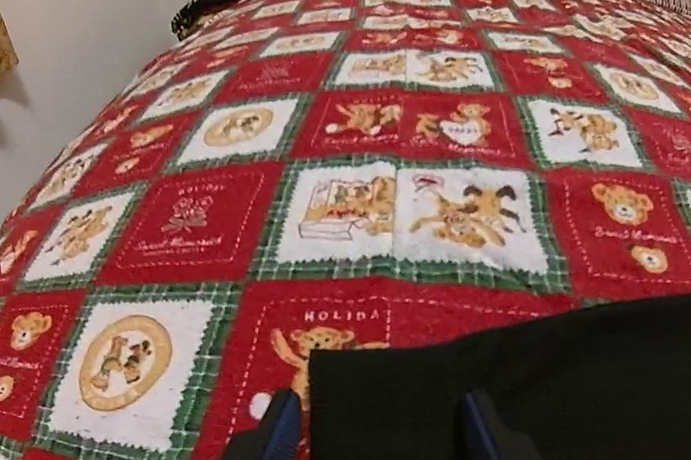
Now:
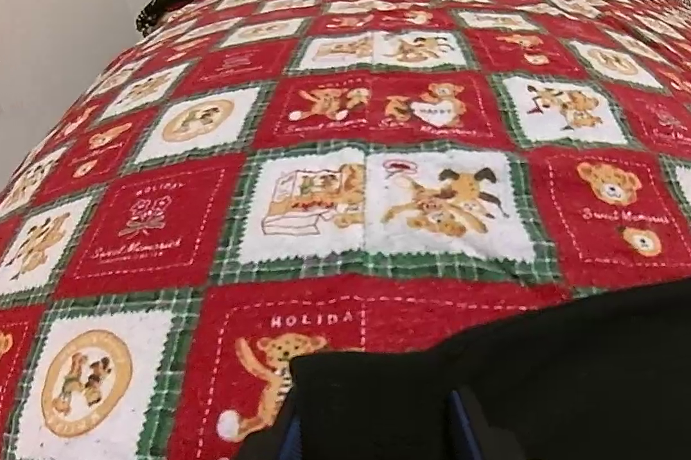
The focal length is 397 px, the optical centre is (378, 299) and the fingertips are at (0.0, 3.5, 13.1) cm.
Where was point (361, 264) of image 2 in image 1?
[389, 268]
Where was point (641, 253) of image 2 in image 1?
[647, 269]
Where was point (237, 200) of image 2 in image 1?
[276, 204]
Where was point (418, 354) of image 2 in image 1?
[437, 351]
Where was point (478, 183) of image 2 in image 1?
[499, 200]
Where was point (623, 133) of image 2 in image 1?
[638, 156]
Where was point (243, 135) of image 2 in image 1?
[282, 143]
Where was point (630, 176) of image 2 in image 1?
[643, 198]
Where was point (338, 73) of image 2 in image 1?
[372, 89]
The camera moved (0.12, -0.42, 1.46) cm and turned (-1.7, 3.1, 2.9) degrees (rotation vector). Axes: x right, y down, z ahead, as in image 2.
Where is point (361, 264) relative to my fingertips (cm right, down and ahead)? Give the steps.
Same point in image 1: (389, 268)
Lens distortion: small
With the camera's turn undone = (389, 268) rotated by (1.7, -3.1, -2.9) degrees = (366, 256)
Shift in y = 256 - 264 = -8 px, too small to triangulate
Estimated depth ~ 14.5 cm
Right of the camera = (x - centre x) * depth / focal length = (361 - 378) * 14.5 / 397 = -0.6 cm
Down from the camera = (y - centre y) * depth / focal length = (264 - 299) * 14.5 / 397 = -1.3 cm
From the fingertips = (right, down, depth) - fingertips = (-0.6, -1.3, 14.5) - (0.0, 3.5, 13.1) = (-0.6, -4.8, 1.4) cm
Would the fingertips close on that exact spot? no
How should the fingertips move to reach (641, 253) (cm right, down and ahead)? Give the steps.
Same point in image 1: (647, 269)
Lens distortion: too large to triangulate
Estimated depth ~ 14.2 cm
Right of the camera ~ 11.2 cm
Down from the camera ~ -2.0 cm
From the fingertips = (right, down, depth) - fingertips = (11.2, -2.0, 14.2) - (0.0, 3.5, 13.1) = (11.2, -5.5, 1.1) cm
Would the fingertips close on that exact spot? no
